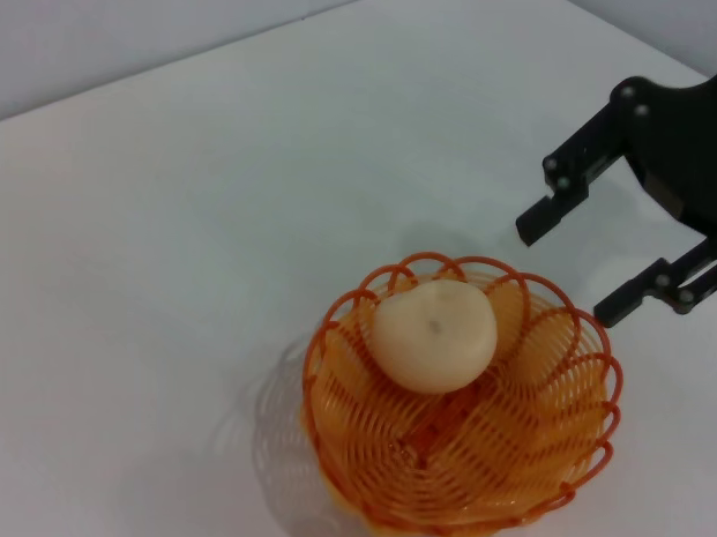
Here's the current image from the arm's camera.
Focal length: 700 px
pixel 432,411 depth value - 14 inches
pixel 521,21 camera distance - 30 inches
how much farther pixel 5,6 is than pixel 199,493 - 4 inches
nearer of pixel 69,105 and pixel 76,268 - pixel 76,268
